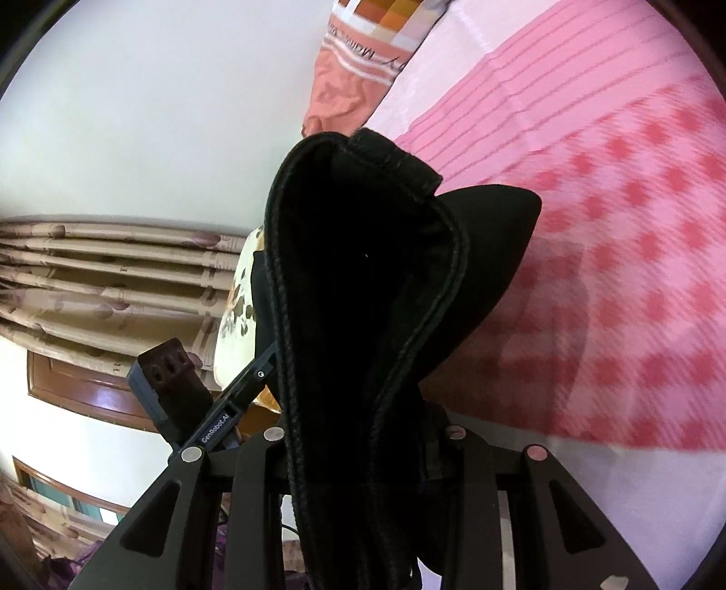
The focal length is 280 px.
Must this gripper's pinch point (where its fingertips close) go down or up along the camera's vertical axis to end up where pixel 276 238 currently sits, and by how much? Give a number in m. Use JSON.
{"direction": "up", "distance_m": 0.053}

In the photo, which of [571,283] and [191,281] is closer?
[571,283]

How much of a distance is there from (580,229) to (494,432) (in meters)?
0.123

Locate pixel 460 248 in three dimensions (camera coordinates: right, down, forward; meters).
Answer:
(0.024, -0.015, 0.065)

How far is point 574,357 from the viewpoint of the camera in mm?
104

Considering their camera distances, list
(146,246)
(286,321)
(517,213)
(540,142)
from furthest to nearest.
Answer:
(146,246), (540,142), (517,213), (286,321)

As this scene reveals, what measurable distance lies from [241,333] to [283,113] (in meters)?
0.653

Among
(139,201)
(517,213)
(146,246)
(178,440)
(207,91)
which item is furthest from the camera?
(146,246)

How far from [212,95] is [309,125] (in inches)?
11.55

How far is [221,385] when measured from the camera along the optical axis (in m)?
0.892

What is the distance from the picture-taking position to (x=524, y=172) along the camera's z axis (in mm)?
136

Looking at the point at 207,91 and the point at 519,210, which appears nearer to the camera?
the point at 519,210

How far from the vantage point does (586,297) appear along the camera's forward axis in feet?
0.332

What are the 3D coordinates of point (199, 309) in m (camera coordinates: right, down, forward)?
(-0.689, 0.006, 1.052)

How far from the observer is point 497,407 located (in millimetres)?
144

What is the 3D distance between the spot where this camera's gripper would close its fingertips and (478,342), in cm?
8.4

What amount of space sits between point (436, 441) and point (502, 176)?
16.5 centimetres

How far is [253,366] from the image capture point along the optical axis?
0.210 m

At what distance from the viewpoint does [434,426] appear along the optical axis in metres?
0.084

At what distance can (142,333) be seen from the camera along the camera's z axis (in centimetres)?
96.2

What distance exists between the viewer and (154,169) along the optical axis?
67.4 centimetres

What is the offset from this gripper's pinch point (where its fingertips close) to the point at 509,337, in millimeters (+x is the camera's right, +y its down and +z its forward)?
(84, -20, 15)

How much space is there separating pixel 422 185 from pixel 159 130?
2.883 ft

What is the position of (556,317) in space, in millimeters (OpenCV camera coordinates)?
(99, 5, 117)

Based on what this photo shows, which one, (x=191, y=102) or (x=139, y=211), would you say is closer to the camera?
(x=191, y=102)

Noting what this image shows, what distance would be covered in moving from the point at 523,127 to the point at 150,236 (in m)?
1.384

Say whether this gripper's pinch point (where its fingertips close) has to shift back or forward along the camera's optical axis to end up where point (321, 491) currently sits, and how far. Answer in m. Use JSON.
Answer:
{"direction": "back", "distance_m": 0.069}
